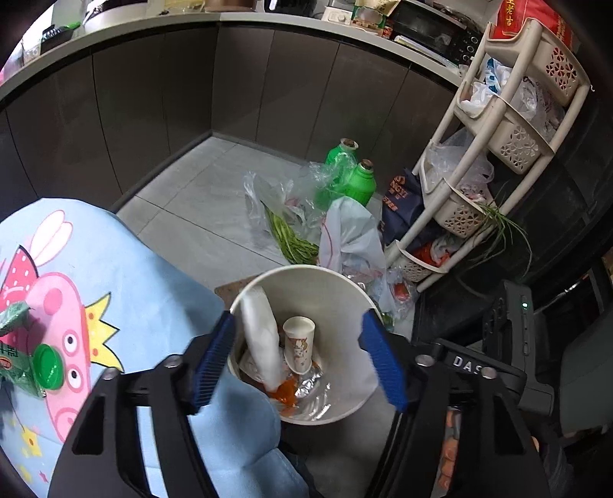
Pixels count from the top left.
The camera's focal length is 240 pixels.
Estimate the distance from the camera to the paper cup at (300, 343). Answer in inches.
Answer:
14.6in
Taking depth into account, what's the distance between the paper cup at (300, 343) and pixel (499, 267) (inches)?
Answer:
24.5in
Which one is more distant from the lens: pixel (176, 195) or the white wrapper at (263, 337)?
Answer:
pixel (176, 195)
